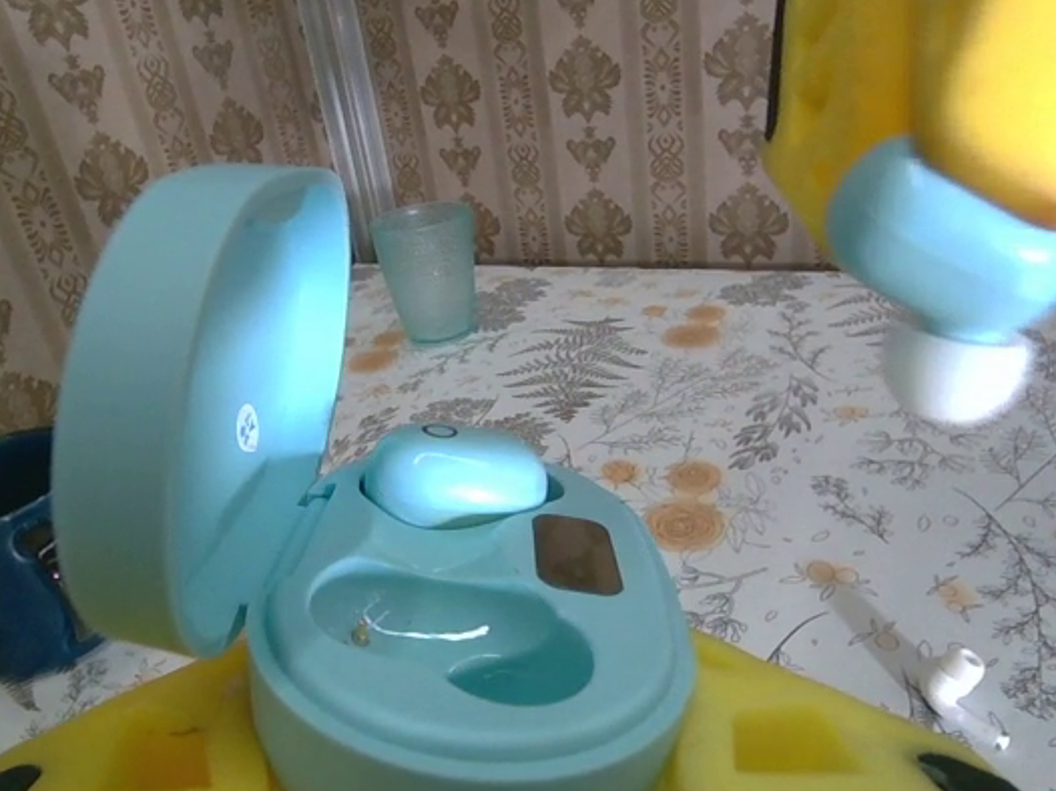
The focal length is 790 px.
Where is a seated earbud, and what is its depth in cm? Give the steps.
Pixel: (452, 472)
Opposite edges: (362, 476), (547, 476)
Span in the image = 547 − 362 = 185 px
Real span ≈ 2.1 cm
Distance from the camera = focal length × real span / span in the image = 790 × 2.1 / 185 = 9.0 cm
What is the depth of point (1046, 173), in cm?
6.3
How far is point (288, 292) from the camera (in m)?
0.09
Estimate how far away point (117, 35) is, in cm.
60.6
